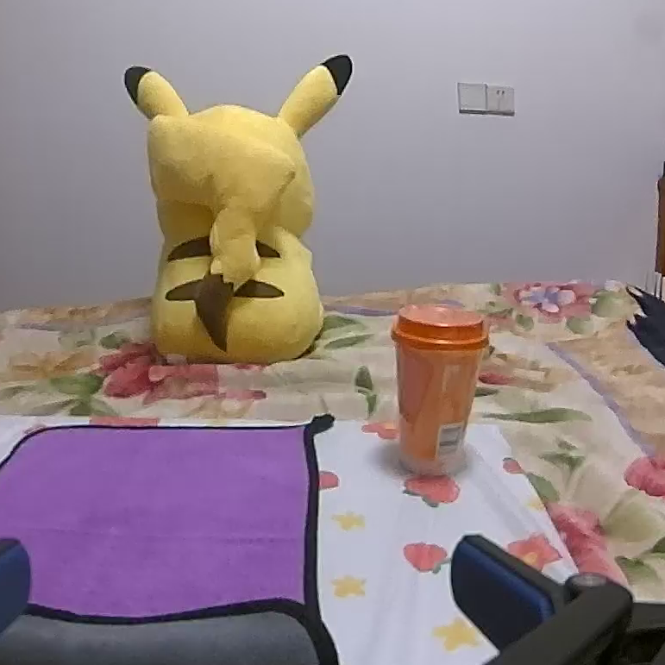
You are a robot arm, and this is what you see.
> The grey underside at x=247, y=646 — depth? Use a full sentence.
Seen from the camera, the grey underside at x=247, y=646 lies at a depth of 32.0 centimetres.
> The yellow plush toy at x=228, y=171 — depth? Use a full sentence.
Seen from the camera, the yellow plush toy at x=228, y=171 lies at a depth of 76.7 centimetres.
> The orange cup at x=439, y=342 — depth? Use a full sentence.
Seen from the camera, the orange cup at x=439, y=342 lies at a depth of 48.6 centimetres.
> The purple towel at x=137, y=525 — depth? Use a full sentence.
Seen from the camera, the purple towel at x=137, y=525 lies at a depth of 47.6 centimetres.
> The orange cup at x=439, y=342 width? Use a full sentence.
The real-world width of the orange cup at x=439, y=342 is close to 6.6 centimetres.
